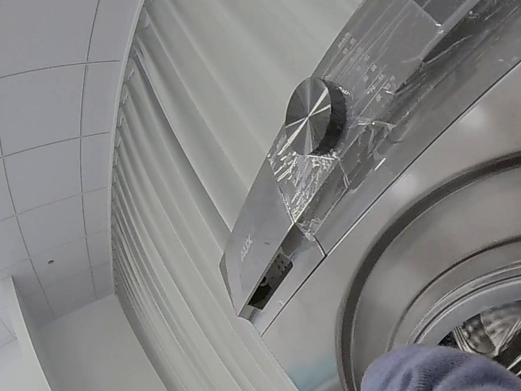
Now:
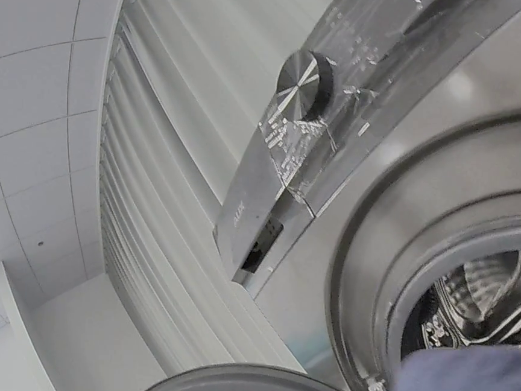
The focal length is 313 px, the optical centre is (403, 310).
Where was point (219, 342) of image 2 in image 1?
[226, 368]
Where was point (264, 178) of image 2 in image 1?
[273, 212]
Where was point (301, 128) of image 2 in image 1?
[311, 161]
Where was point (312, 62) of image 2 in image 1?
[323, 91]
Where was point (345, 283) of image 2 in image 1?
[357, 324]
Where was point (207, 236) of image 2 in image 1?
[216, 265]
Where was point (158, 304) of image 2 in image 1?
[166, 327]
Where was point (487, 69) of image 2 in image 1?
[508, 104]
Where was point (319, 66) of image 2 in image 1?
[331, 96]
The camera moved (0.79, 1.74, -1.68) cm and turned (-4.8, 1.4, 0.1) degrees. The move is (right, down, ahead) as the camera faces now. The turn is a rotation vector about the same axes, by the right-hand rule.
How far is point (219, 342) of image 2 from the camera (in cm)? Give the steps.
Match in image 1: (226, 368)
Lens distortion: too large to triangulate
Depth by eye ≈ 180.6 cm
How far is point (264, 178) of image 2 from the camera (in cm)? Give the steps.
Match in image 1: (273, 212)
Lens distortion: too large to triangulate
Depth by eye ≈ 28.8 cm
